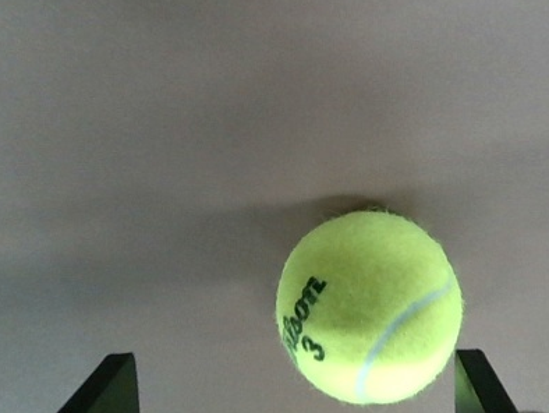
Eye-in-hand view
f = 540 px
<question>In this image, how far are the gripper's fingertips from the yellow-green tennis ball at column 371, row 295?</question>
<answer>0.031 m</answer>
